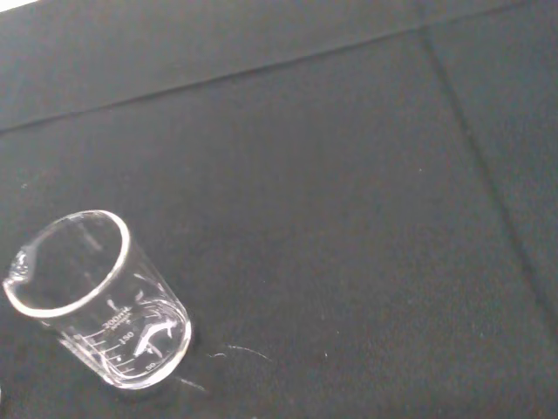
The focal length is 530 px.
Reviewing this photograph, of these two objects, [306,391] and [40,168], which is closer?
[306,391]

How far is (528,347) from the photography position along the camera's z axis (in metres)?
0.286

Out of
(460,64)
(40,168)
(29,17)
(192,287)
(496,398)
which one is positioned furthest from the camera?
(29,17)

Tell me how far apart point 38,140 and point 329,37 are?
1.012 ft

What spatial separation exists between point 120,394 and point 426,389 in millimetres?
182

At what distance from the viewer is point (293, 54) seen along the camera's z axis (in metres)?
0.526

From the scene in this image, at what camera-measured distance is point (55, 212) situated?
1.513 ft

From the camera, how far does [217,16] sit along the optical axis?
2.025ft

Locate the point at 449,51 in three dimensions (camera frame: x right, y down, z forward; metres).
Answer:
(0.146, -0.138, 0.467)

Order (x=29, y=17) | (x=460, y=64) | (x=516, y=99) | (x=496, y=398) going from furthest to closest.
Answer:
(x=29, y=17) > (x=460, y=64) > (x=516, y=99) > (x=496, y=398)

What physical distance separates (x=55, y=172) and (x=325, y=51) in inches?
11.02

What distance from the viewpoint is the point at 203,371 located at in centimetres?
32.5

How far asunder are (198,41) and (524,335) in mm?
453

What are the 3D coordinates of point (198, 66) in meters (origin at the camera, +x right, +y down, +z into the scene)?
(-0.086, -0.150, 0.556)

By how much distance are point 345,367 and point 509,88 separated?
25.8 centimetres

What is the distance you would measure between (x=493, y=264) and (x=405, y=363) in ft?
0.272

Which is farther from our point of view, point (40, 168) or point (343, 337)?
point (40, 168)

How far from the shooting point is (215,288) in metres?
0.363

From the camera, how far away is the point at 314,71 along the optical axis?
0.499 m

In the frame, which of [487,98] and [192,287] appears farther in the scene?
[487,98]

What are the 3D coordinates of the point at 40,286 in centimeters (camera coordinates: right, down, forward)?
(-13.7, 4.3, 30.6)

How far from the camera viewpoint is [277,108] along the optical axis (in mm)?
476

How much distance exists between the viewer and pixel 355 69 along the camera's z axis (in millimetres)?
484
